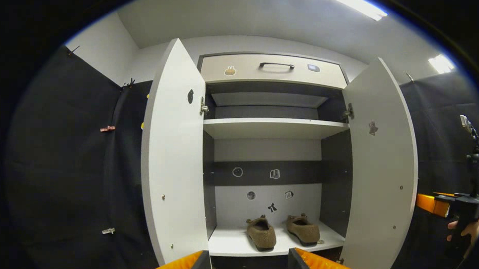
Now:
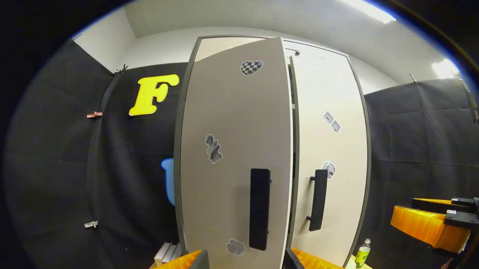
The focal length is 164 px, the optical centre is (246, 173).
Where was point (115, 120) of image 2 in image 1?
[127, 133]
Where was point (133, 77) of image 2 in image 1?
[141, 91]
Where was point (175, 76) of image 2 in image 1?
hidden
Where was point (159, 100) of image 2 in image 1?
hidden
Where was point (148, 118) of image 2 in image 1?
hidden
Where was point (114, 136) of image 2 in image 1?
[128, 148]
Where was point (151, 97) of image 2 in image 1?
hidden
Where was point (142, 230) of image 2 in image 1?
hidden
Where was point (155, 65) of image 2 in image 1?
hidden
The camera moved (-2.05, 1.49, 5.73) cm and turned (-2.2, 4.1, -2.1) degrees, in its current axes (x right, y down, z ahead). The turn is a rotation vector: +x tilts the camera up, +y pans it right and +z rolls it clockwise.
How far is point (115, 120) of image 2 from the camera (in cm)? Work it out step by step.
Match in image 1: (127, 133)
Lens distortion: too large to triangulate
Depth by eye ≈ 73.6 cm
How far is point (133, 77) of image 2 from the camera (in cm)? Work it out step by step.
Match in image 1: (141, 91)
Lens distortion: too large to triangulate
Depth by eye ≈ 73.6 cm
